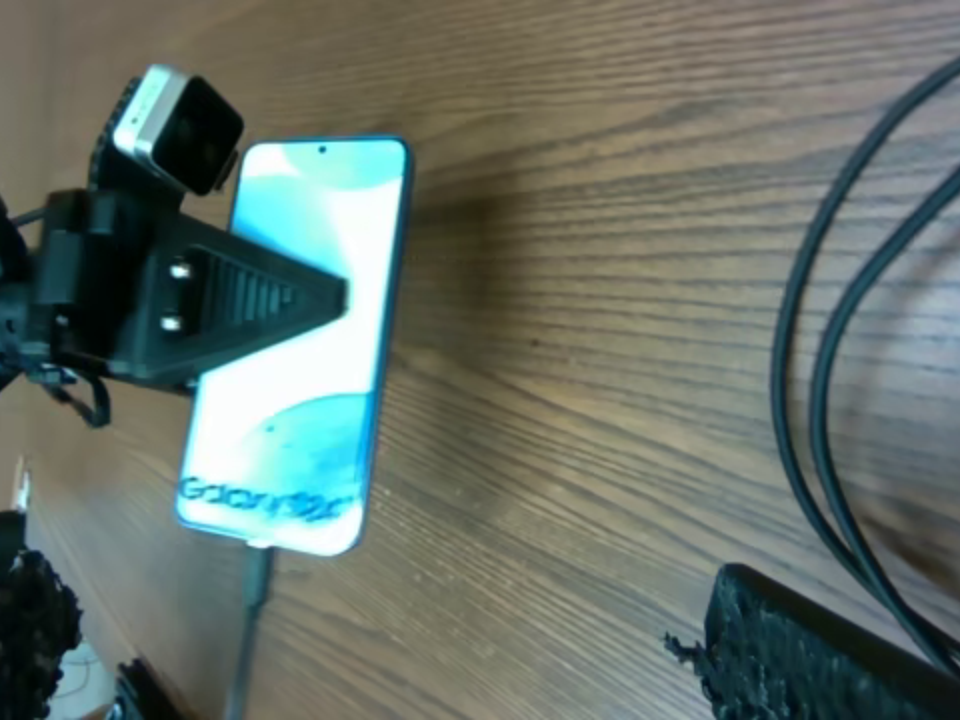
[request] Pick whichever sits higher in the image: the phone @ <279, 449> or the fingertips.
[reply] the phone @ <279, 449>
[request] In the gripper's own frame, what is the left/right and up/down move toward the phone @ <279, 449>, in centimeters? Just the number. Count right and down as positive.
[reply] [-4.4, 5.8]
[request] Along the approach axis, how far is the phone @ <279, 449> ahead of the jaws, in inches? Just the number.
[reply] 5.1
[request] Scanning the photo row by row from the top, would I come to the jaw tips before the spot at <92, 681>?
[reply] yes
